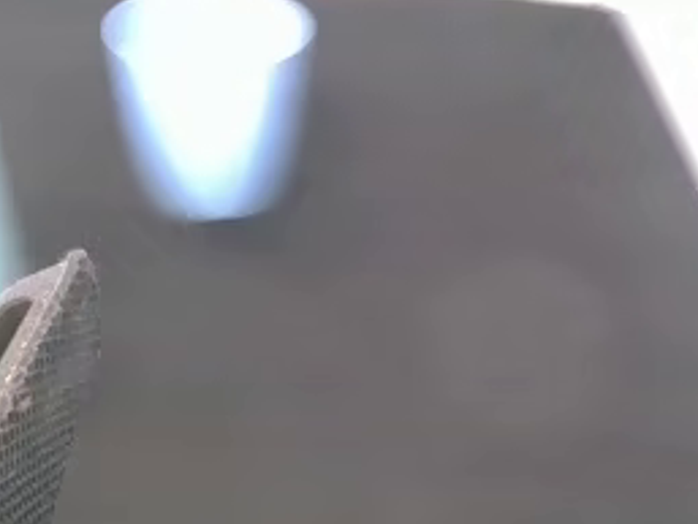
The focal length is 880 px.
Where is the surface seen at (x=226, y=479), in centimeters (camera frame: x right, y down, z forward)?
(-5.2, 9.3, 37.0)

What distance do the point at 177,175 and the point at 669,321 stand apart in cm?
26.9

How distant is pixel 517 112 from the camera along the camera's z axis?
0.594 meters

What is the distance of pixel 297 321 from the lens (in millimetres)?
439

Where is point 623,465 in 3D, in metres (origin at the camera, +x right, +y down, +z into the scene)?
(0.124, 0.092, 0.391)

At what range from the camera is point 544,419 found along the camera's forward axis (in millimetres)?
407

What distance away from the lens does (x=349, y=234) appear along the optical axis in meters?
0.490

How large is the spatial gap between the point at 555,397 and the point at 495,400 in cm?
3.0

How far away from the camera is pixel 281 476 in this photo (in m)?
0.373

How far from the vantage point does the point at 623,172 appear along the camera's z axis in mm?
554

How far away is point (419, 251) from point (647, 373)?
136mm

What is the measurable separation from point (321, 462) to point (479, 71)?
0.348 metres

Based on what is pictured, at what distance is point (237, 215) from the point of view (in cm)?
48.8

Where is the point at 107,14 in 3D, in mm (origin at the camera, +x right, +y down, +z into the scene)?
(-170, -173, 638)

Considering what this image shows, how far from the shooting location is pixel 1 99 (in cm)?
55.3

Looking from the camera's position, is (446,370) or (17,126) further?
(17,126)

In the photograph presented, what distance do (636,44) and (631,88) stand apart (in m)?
0.068

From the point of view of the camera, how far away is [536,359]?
43.4 centimetres

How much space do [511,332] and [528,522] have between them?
0.109m

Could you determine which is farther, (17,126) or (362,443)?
(17,126)
